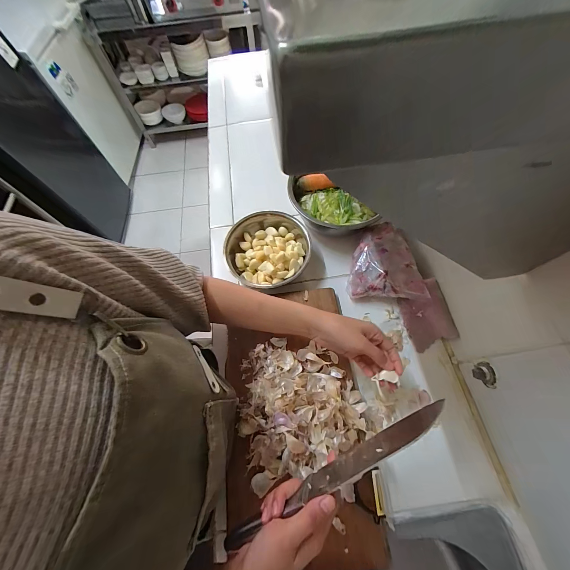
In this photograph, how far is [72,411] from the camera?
0.17 metres

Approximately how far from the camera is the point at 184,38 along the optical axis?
5.061ft

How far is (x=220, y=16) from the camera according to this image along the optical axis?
152.8 cm

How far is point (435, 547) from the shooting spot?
433mm

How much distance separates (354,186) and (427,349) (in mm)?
449

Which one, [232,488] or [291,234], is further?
[291,234]

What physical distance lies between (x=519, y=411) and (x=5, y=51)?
215.6cm

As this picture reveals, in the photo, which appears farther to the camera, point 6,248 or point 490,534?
point 490,534

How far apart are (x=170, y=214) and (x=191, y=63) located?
1.04 meters

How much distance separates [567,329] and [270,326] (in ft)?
1.44

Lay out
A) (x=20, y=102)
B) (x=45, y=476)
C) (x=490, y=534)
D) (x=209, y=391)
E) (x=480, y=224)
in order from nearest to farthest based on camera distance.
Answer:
(x=45, y=476), (x=480, y=224), (x=209, y=391), (x=490, y=534), (x=20, y=102)

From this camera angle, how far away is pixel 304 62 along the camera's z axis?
0.196ft

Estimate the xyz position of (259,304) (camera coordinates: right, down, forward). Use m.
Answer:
(-0.040, 0.030, 0.373)

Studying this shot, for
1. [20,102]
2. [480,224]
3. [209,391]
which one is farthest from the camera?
[20,102]

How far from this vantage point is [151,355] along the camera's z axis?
218mm

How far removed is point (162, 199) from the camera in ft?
6.31

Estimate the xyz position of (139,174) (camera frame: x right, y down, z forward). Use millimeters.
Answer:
(-1169, -887, 1935)

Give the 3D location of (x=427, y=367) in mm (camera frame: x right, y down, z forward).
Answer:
(268, 155, 454)

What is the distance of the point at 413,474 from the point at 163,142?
2.71 metres

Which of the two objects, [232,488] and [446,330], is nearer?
[232,488]

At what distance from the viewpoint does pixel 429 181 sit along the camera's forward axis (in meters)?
0.13

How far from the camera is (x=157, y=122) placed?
2.06 m

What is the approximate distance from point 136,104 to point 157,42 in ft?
1.63
